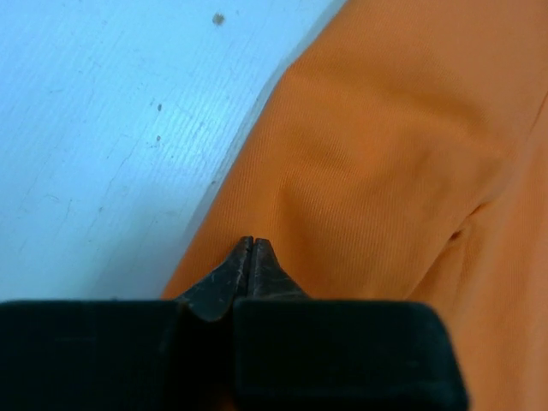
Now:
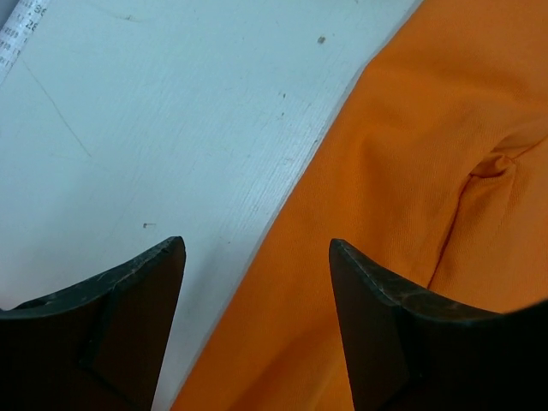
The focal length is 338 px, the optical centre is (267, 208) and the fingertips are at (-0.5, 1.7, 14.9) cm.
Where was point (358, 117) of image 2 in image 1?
[276, 151]
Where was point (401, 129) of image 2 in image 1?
[336, 173]
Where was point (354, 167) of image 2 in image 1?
[272, 230]
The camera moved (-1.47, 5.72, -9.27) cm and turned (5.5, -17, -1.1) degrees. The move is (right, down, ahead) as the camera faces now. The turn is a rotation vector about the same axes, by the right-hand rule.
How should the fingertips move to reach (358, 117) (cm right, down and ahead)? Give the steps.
In image 1: (276, 151)
Lens distortion: small
Corrected for the turn = (276, 151) rotated by (-5.5, 17, 1.1) degrees = (380, 183)
Shift in y = 183 - 117 = 66 px
Pixels from centre = 183 - 208 = -25 px
Depth = (focal length * move down - pixels from centre * move ahead) / shift = (338 * 5.72 - (-25) * (-9.27)) / 66 = (1933.36 - 231.75) / 66 = 1701.61 / 66 = 25.8 cm
Right of the camera = (x - centre x) * depth / focal length = (358 - 267) * 25.8 / 338 = 6.9 cm
Down from the camera = (y - centre y) * depth / focal length = (117 - 208) * 25.8 / 338 = -6.9 cm
Offset = (right, down, depth) - fingertips = (6.9, -6.9, 25.8) - (-0.5, 1.7, 14.9) = (7.4, -8.6, 10.9) cm
If I closed now, would that point be between the fingertips? no
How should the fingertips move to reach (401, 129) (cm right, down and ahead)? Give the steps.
In image 1: (336, 173)
Lens distortion: small
Corrected for the turn = (336, 173) rotated by (-5.5, 17, 1.1) degrees = (451, 206)
Shift in y = 206 - 129 = 77 px
Pixels from centre = 206 - 208 = -2 px
Depth = (focal length * move down - pixels from centre * move ahead) / shift = (338 * 5.72 - (-2) * (-9.27)) / 77 = (1933.36 - 18.54) / 77 = 1914.82 / 77 = 24.9 cm
Right of the camera = (x - centre x) * depth / focal length = (401 - 267) * 24.9 / 338 = 9.9 cm
Down from the camera = (y - centre y) * depth / focal length = (129 - 208) * 24.9 / 338 = -5.8 cm
Offset = (right, down, depth) - fingertips = (9.9, -5.8, 24.9) - (-0.5, 1.7, 14.9) = (10.4, -7.5, 10.0) cm
If I closed now, would that point be between the fingertips? no
